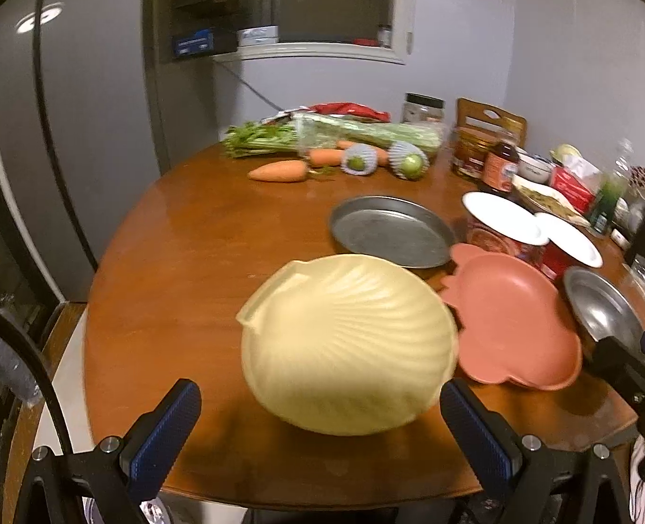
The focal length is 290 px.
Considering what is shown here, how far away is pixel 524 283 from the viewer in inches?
9.78

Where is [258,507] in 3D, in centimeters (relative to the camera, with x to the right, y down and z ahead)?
(-3.6, 13.3, 11.4)

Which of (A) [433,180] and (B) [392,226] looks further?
(A) [433,180]

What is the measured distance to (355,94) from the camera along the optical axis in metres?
1.292

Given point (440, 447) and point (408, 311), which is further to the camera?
point (408, 311)

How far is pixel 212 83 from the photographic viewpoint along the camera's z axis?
116.5cm

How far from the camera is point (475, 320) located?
217 mm

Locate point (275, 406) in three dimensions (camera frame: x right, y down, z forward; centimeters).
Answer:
(-2.6, 7.6, 14.0)

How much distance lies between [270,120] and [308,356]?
0.536 meters

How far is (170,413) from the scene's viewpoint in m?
0.074

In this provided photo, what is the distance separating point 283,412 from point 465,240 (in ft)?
0.979

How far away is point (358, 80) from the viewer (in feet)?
4.088

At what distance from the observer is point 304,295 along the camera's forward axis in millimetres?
229

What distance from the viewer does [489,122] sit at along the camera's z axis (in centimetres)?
114.3

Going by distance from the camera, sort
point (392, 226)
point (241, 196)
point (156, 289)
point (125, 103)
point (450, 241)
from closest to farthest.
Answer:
point (156, 289) < point (450, 241) < point (392, 226) < point (241, 196) < point (125, 103)

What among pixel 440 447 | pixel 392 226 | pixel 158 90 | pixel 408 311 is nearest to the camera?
pixel 440 447

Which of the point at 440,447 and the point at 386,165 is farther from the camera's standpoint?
the point at 386,165

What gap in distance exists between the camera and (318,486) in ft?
0.414

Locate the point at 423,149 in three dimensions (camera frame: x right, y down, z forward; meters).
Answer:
(0.188, -0.216, 0.498)

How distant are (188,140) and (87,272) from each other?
76.9 cm

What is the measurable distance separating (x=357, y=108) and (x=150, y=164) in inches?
26.09

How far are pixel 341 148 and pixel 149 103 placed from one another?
641 mm

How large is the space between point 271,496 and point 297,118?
20.48 inches
